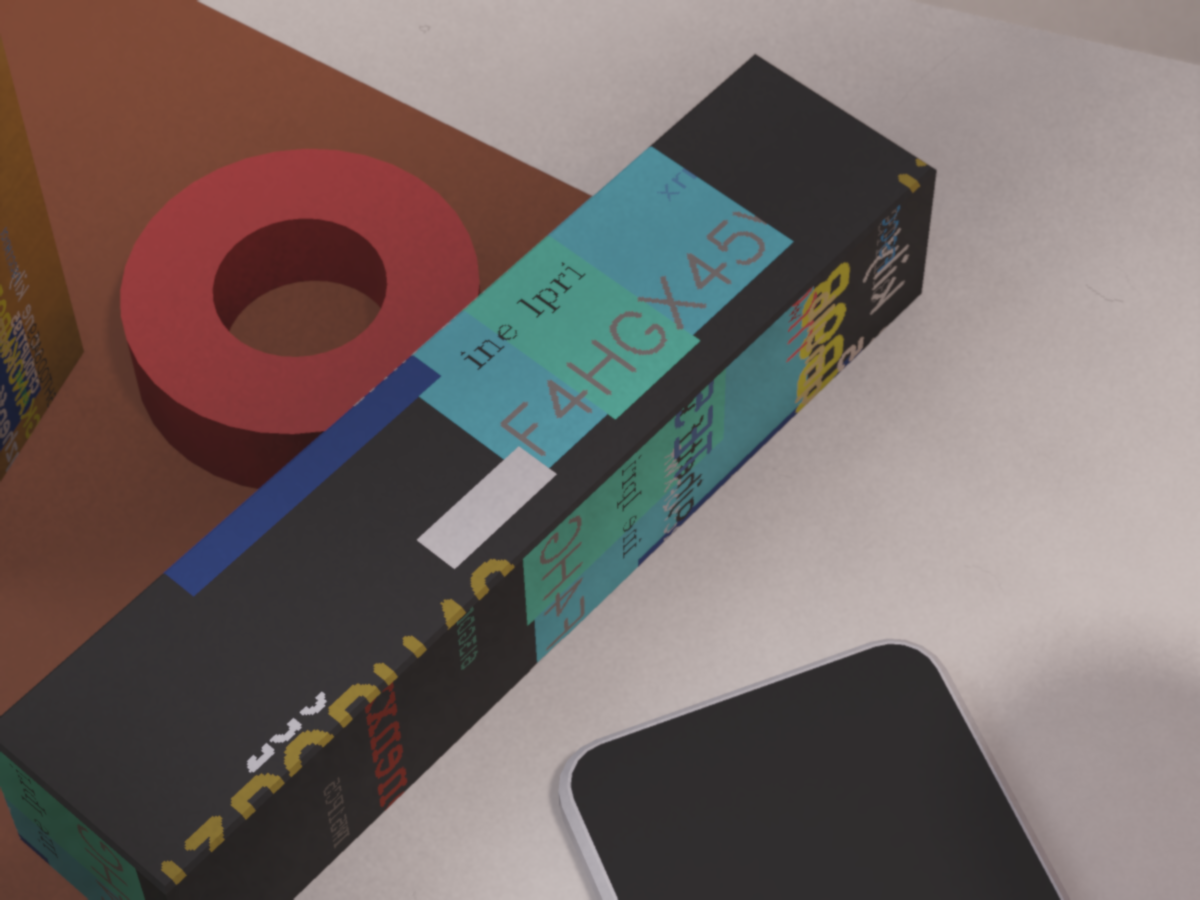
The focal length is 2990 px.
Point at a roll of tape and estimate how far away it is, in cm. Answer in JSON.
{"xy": [260, 252], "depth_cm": 56.0}
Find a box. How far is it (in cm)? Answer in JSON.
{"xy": [470, 507], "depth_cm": 49.6}
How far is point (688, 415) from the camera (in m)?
0.51
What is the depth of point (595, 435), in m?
0.50
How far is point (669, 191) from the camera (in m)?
0.53
